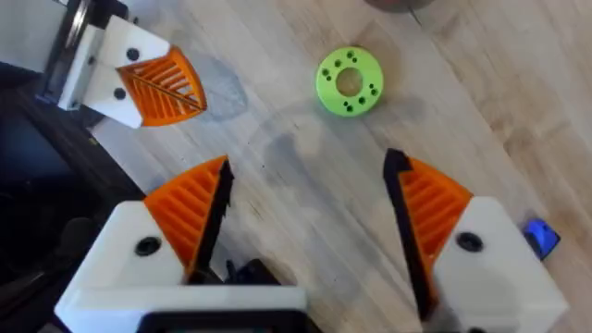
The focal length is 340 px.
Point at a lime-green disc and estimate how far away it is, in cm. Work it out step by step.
Position in the image: (346, 58)
Endpoints: (349, 47), (349, 116)
Span in the image = 116 - 47 = 69 px
True span ~ 9.0 cm
Distance from the camera = focal length * true span / span in the image = 340 * 9.0 / 69 = 44.3 cm
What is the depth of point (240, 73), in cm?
47.2
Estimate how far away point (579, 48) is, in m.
0.462
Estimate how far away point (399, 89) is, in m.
0.472
